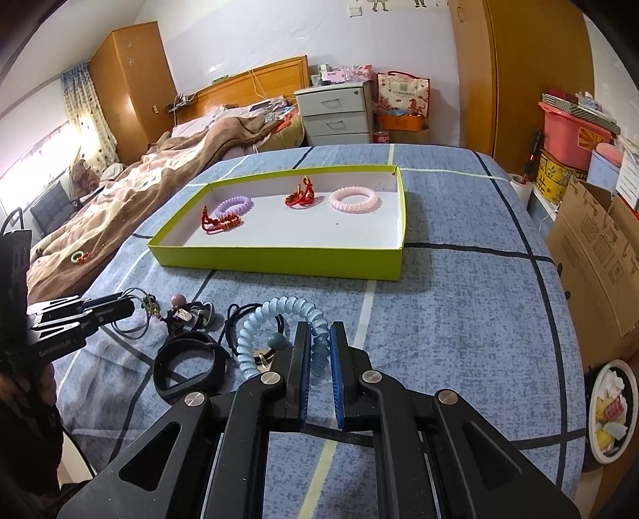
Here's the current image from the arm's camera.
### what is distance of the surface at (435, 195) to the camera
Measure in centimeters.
25.8

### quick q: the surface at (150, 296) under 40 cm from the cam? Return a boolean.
true

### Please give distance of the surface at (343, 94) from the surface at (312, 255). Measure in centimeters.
128.9

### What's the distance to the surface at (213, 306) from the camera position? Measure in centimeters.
18.8

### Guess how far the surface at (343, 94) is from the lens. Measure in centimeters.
107.5

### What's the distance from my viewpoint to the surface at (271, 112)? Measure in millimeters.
1338

